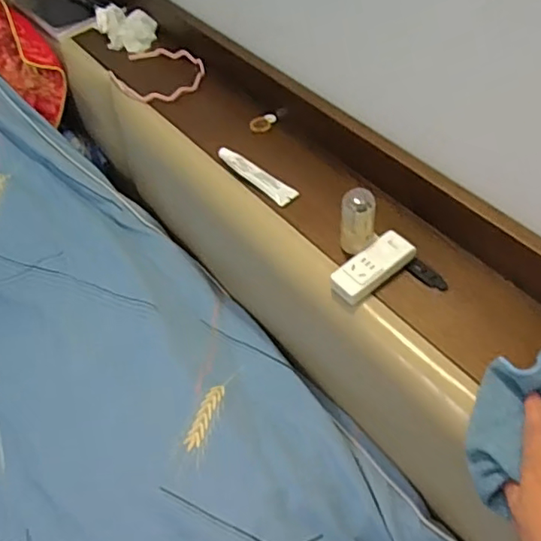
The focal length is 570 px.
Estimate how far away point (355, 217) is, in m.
0.598
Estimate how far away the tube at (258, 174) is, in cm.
72.5
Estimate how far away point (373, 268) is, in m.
0.598
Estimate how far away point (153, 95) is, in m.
0.880
